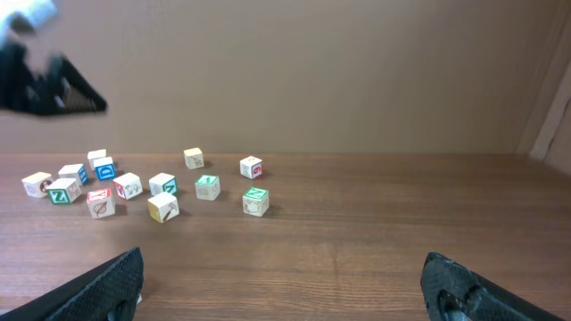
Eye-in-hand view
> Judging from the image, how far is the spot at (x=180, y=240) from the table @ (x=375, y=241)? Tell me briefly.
Looks like 25.7 cm.
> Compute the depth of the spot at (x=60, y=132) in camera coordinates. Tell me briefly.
62.2 cm from the camera.
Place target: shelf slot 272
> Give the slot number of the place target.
272
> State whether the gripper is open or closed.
Open
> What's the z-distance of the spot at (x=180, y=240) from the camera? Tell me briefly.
Estimated at 38.3 cm.
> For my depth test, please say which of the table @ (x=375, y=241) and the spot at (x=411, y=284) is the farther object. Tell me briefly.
the table @ (x=375, y=241)
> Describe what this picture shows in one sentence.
Small white cubes with colored letters and edges are scattered on the left side of a brown wood-grain table, with dark gripper fingers at the bottom corners and a blurry dark robotic-looking part at the upper left.
